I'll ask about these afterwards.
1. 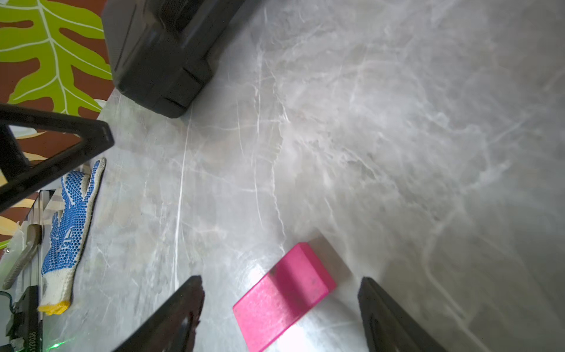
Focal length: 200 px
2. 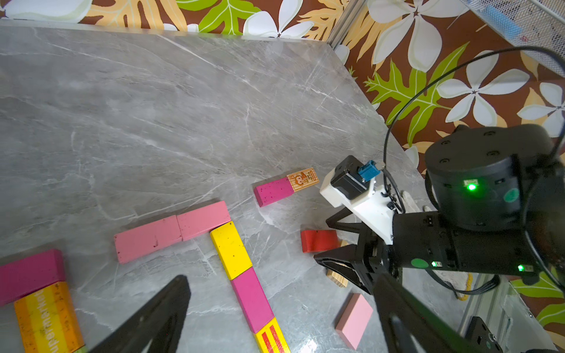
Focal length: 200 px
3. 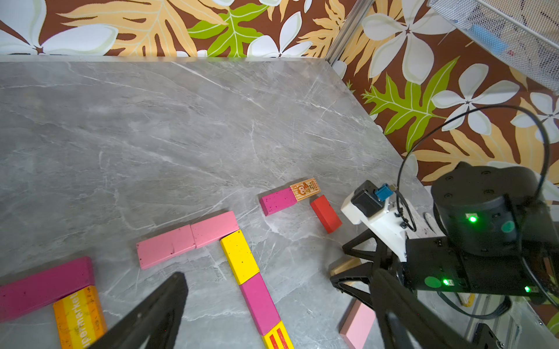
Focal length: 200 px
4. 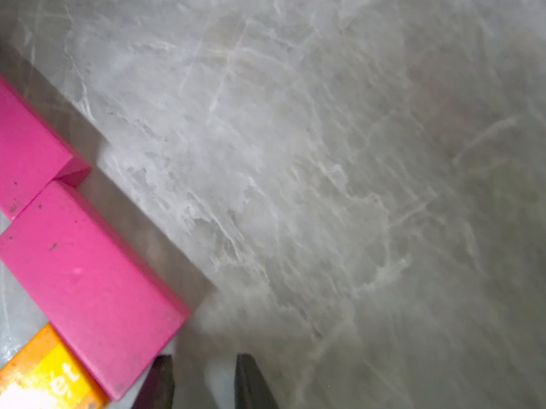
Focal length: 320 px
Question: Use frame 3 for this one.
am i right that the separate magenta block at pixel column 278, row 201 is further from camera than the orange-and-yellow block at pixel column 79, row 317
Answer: yep

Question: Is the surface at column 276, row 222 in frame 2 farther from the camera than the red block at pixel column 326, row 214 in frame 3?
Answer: nope

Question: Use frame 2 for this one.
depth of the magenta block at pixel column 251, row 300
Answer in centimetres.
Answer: 23.6 cm

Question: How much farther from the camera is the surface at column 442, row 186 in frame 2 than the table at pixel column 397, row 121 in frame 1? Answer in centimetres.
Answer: 4.2 cm

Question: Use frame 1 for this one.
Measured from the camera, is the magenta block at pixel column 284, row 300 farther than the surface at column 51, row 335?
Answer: nope

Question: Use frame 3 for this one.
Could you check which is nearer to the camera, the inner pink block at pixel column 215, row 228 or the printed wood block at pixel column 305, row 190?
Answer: the inner pink block

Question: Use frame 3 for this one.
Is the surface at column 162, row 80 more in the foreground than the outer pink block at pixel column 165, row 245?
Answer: nope

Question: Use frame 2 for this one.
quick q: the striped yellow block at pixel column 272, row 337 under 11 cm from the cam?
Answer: nope

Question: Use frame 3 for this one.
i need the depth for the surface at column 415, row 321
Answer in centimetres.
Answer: 6.6 cm

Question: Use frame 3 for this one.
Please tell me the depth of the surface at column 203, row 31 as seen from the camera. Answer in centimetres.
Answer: 42.7 cm

